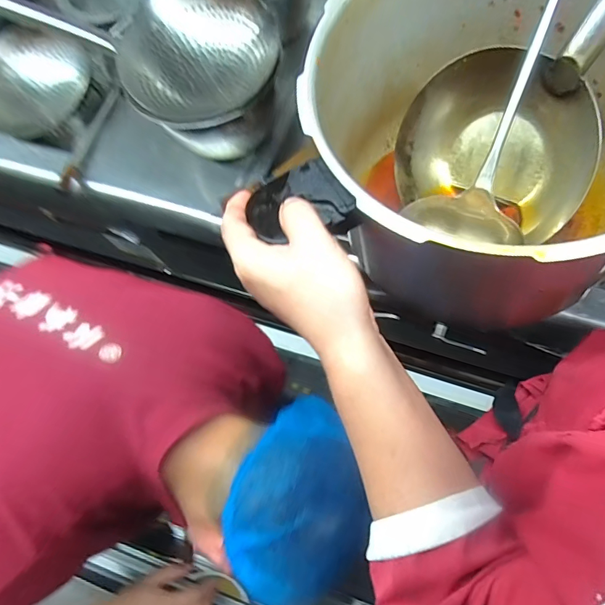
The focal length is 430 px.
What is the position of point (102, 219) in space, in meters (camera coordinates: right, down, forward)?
(-0.504, -0.199, 1.235)

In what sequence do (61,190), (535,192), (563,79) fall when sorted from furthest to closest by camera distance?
1. (61,190)
2. (535,192)
3. (563,79)

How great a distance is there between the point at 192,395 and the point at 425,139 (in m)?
0.40

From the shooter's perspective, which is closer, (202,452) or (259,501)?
(259,501)

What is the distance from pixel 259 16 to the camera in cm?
92.3

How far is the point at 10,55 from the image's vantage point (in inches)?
48.63

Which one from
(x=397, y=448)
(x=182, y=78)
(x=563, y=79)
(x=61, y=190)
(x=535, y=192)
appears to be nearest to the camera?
(x=397, y=448)

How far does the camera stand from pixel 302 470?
0.43m

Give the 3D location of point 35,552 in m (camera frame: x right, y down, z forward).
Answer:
(-0.238, 0.232, 0.403)

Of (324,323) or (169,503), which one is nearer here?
(324,323)

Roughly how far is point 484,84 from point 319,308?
33.4cm

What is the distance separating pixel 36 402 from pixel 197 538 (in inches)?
8.55

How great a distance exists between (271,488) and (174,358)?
0.642 ft

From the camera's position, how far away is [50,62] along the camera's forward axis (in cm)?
122.1

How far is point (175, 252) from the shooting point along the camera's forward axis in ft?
4.04

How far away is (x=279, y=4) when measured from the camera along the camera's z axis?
104.1cm

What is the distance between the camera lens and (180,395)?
1.602 ft

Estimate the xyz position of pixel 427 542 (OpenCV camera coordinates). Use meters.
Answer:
(0.083, 0.159, 0.254)

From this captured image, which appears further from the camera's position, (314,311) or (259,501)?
(259,501)

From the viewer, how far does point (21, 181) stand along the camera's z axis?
1166mm

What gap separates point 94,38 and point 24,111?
418 millimetres

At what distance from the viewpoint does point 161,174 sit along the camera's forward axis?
1.05m

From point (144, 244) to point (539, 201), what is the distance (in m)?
1.08
